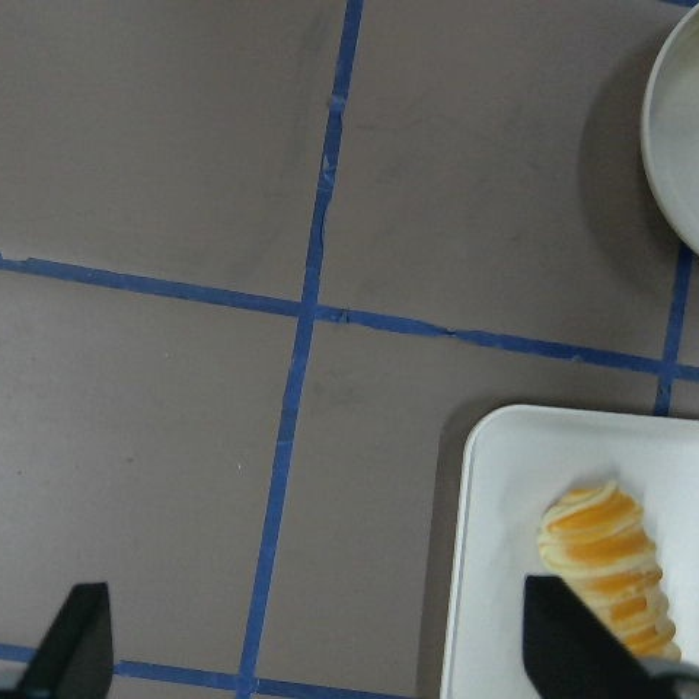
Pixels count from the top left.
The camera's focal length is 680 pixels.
In the left-right direction, how far is the bread seen at (594,542) from the fingers? In metres, please.
0.181 to the right

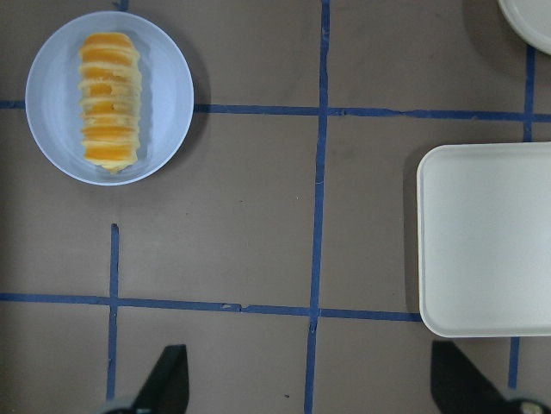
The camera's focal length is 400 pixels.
In the left-right direction, how far is the bread seen at (109,85) from the fingers? In metres, please.
0.196 to the left

